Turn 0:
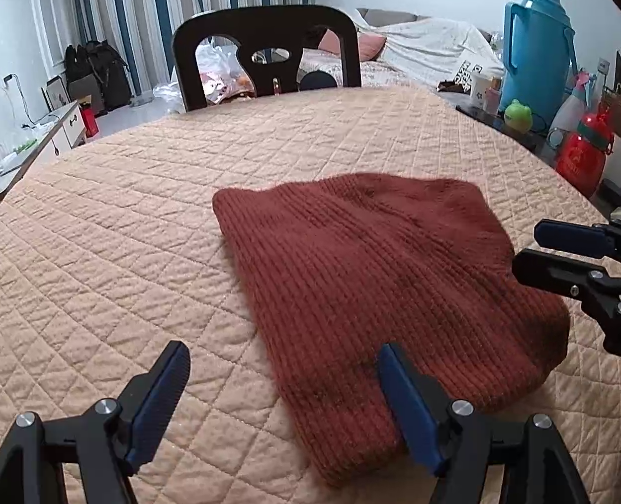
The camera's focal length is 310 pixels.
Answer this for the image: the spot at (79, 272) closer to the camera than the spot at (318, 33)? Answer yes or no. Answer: Yes.
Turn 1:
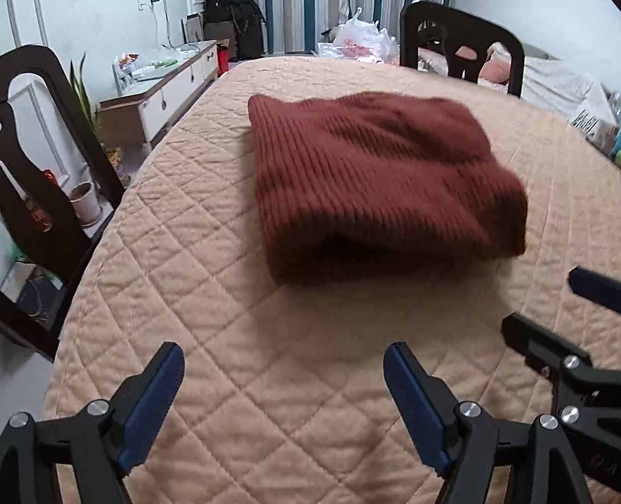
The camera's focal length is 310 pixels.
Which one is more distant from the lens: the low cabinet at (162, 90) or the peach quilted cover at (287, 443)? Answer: low cabinet
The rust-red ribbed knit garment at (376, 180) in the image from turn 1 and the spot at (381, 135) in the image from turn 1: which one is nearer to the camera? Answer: rust-red ribbed knit garment at (376, 180) in the image from turn 1
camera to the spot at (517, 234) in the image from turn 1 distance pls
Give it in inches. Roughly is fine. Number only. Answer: 6
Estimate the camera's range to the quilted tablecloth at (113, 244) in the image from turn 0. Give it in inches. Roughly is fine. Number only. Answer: 9
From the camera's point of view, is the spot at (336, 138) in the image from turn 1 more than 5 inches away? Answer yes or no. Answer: Yes.
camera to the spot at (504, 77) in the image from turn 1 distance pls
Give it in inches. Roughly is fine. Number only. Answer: 78
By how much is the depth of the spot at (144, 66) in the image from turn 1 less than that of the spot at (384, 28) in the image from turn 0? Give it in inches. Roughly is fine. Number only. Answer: 20
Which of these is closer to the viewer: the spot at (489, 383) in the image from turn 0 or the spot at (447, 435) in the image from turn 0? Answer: spot at (447, 435) in the image from turn 0
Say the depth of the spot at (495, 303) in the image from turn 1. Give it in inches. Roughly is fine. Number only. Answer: 6
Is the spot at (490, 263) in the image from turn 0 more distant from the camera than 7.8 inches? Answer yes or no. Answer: No.
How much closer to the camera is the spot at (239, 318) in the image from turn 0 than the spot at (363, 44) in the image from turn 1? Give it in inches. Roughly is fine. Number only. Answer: 43
